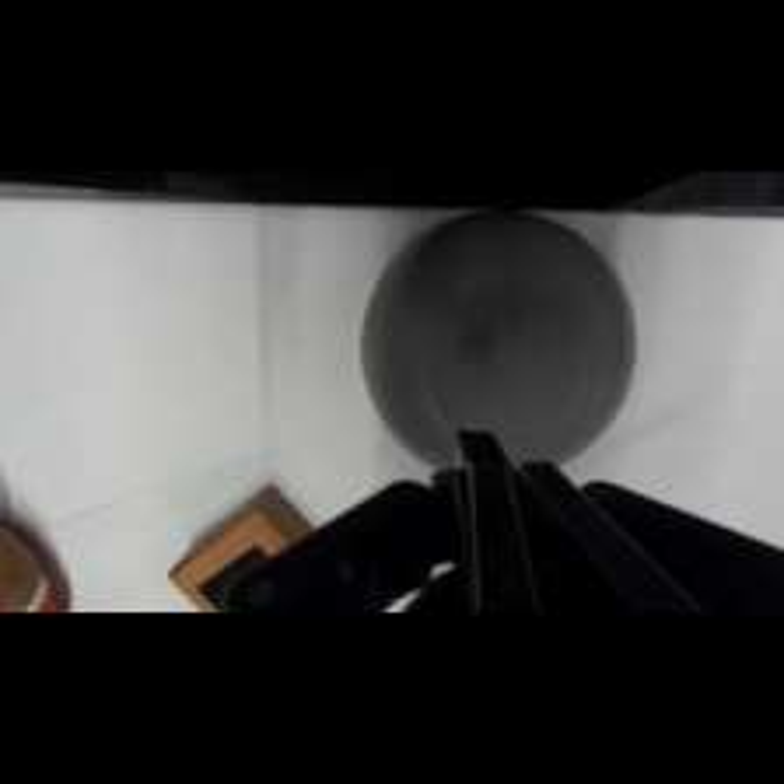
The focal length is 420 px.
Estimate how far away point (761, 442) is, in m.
0.29
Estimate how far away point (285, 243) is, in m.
0.27
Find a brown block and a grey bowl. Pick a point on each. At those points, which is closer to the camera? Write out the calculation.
Brown block: pixel (267, 526), depth ~ 28.4 cm
Grey bowl: pixel (512, 327), depth ~ 22.4 cm
Comparison: 22.4 < 28.4
Answer: grey bowl
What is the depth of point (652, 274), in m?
0.27
